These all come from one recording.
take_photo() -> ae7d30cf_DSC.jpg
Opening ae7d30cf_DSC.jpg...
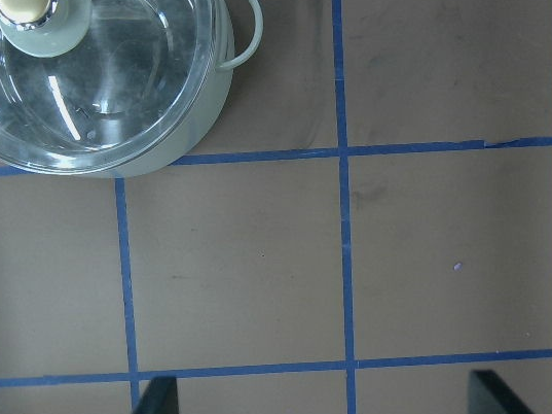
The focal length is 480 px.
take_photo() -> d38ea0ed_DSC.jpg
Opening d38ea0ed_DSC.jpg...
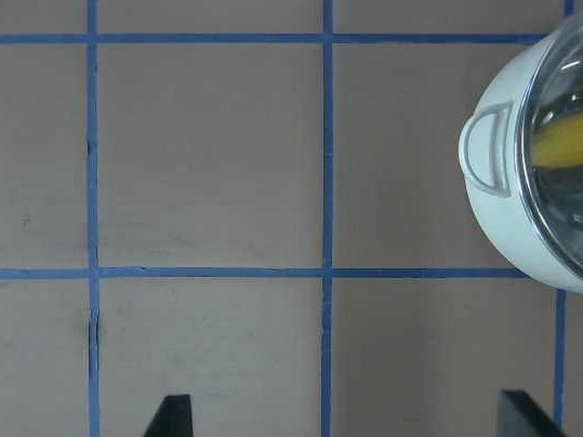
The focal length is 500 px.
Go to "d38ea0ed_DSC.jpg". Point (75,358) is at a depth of 0.52 m.
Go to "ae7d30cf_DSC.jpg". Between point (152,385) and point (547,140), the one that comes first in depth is point (152,385).
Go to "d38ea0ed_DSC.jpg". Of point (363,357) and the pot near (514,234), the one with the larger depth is point (363,357).
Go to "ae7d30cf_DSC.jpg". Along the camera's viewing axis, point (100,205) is 0.52 m out.
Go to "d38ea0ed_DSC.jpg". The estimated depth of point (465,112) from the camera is 0.50 m.
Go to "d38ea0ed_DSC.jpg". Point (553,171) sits 0.44 m from the camera.
